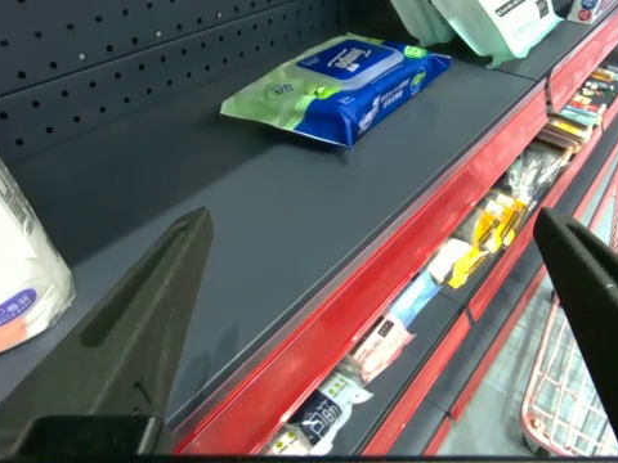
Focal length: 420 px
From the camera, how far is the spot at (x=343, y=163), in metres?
0.347
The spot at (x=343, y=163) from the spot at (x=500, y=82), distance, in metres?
0.230
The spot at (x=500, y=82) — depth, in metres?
0.441
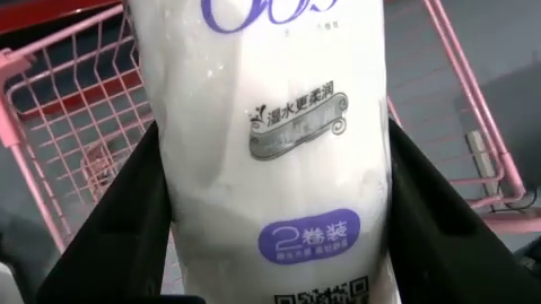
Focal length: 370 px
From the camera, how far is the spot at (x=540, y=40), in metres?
1.686
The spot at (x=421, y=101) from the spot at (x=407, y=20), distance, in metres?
0.309
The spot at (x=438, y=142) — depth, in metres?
1.479
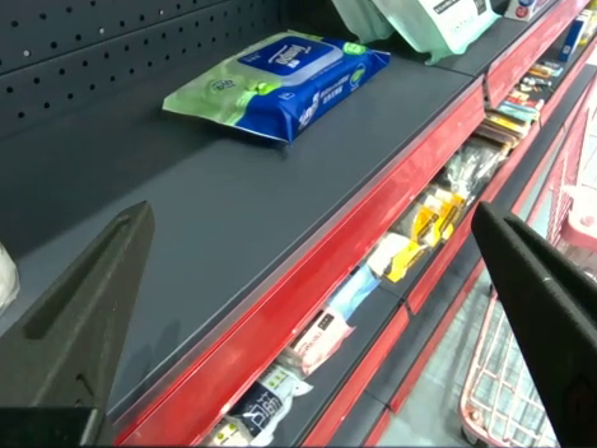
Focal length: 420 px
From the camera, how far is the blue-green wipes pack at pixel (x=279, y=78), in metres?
0.360
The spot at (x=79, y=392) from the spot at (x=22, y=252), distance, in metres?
0.238
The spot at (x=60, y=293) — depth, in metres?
0.089
